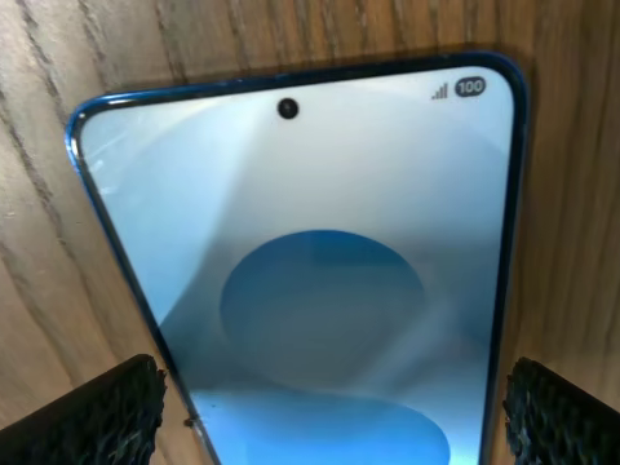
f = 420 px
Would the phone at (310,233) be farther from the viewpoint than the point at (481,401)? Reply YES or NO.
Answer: NO
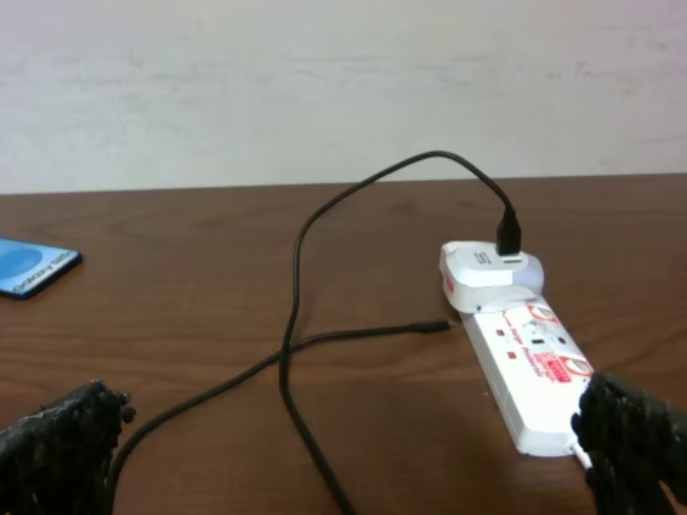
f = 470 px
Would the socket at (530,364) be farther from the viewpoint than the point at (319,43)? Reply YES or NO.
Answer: NO
